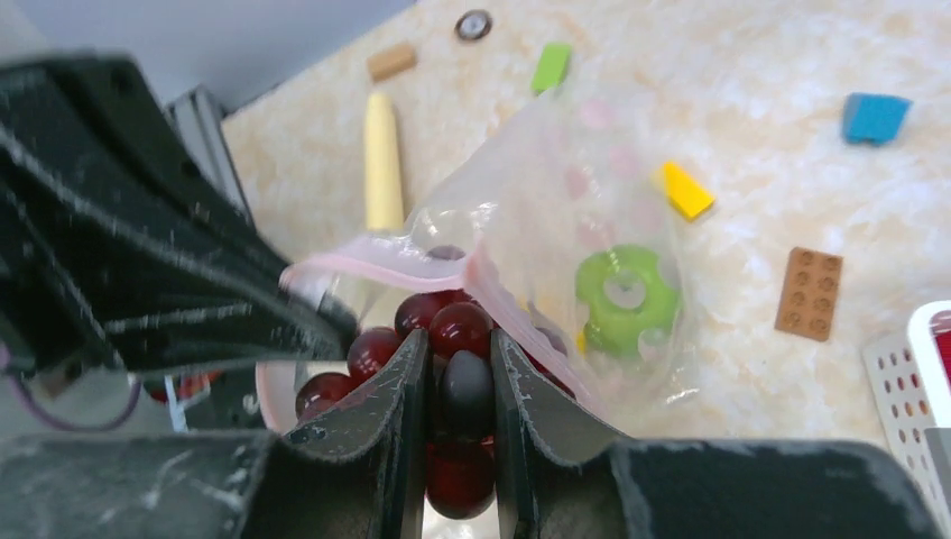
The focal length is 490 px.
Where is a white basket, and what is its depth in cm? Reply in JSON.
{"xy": [903, 356], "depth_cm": 28.2}
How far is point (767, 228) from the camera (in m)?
0.375
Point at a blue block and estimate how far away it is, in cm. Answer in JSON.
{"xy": [873, 115], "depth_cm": 36.3}
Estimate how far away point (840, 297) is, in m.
0.347
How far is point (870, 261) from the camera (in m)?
0.350
